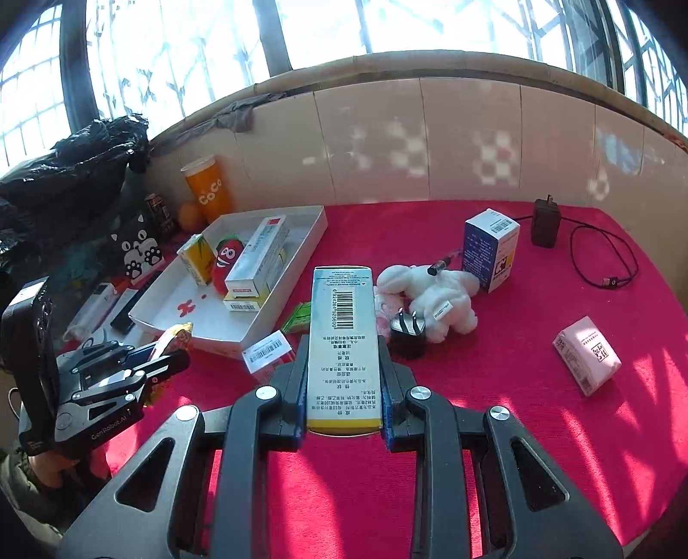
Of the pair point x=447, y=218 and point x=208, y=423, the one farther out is point x=447, y=218.
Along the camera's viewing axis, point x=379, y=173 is 49.3 centimetres out.
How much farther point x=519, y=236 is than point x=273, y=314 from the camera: 4.7 centimetres.
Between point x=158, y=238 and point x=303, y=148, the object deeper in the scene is point x=158, y=238.
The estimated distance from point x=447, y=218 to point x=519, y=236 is 13.3 centimetres.
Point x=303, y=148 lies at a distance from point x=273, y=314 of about 35.7 centimetres.
